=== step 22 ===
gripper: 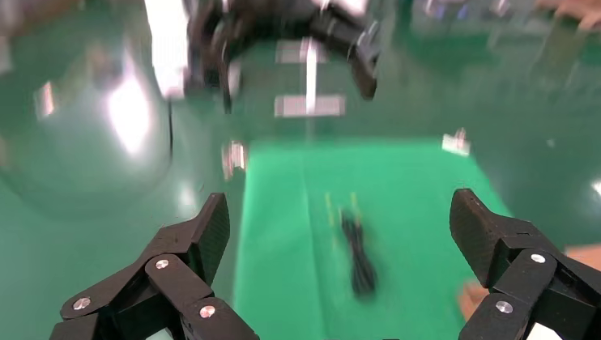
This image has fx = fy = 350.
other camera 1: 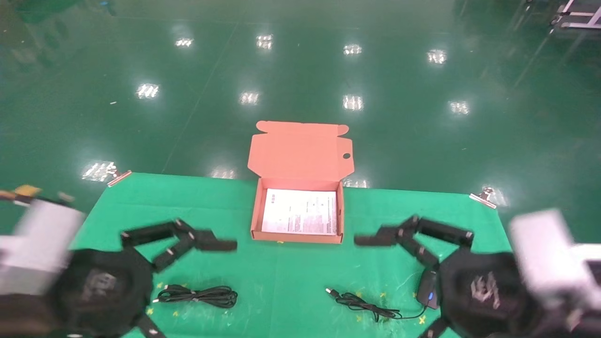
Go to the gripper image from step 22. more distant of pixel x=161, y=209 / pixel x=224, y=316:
pixel x=161, y=209
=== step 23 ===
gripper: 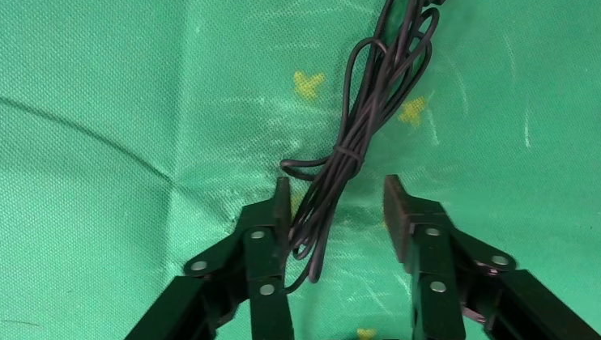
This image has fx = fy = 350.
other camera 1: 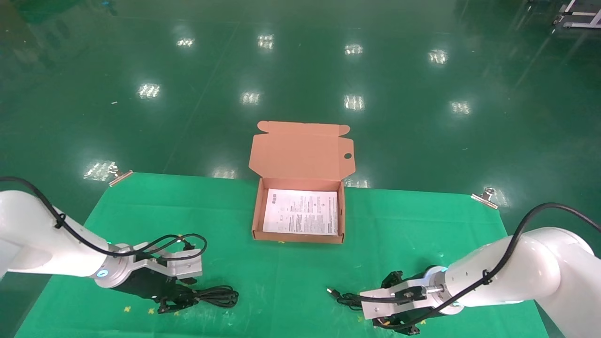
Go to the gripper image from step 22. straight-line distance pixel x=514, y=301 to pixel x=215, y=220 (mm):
98
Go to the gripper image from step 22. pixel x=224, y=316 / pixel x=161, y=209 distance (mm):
668
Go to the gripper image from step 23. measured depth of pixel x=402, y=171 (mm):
179
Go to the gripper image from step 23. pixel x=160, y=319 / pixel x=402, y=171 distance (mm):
132
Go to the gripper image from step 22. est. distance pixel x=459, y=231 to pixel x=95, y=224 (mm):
691
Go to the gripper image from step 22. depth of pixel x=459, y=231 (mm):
140
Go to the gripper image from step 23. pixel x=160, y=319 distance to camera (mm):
86
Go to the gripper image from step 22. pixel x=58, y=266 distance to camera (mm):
596
